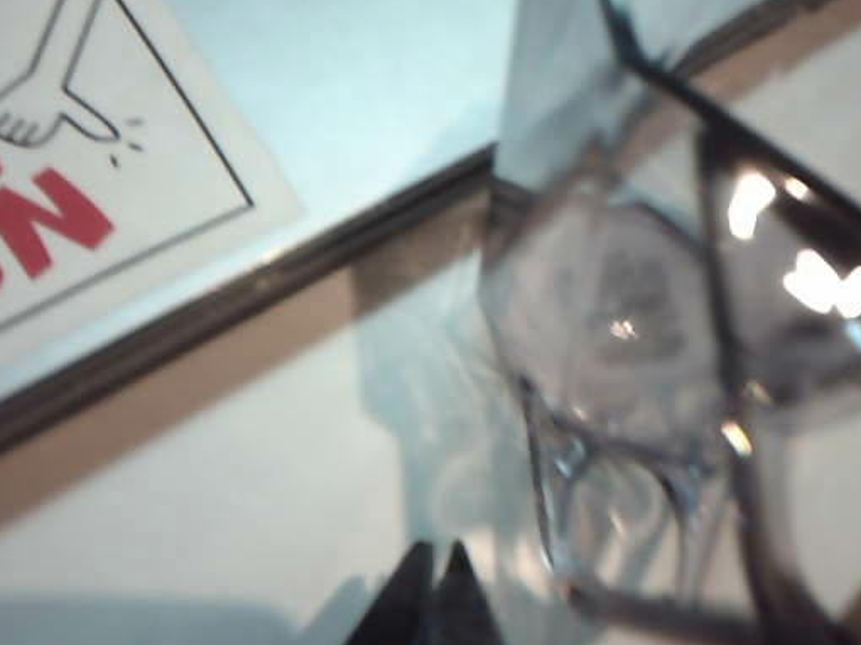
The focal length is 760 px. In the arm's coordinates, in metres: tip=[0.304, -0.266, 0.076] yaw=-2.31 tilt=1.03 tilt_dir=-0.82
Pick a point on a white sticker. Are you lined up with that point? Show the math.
White sticker: at (115, 173)
Going straight down, the gripper lands at: (420, 610)
Gap right in the image ≈ -0.062 m
Gap up in the image ≈ 0.068 m
Image right, in the arm's axes = (cos(yaw), sin(yaw)) = (cos(-2.31), sin(-2.31)) = (-0.674, -0.739)
Image up, in the arm's axes = (-sin(yaw), cos(yaw)) = (0.739, -0.674)
Move = gap right × image right + gap up × image up = -0.062 × (-0.674, -0.739) + 0.068 × (0.739, -0.674) = (0.092, 0.000) m
New position = tip + move = (0.304, -0.266) + (0.092, 0.000) = (0.396, -0.266) m
Distance to move = √(0.092² + 0.000²) = 0.092 m
Lined up (within 0.02 m)? 0.092 ≥ 0.02, so no
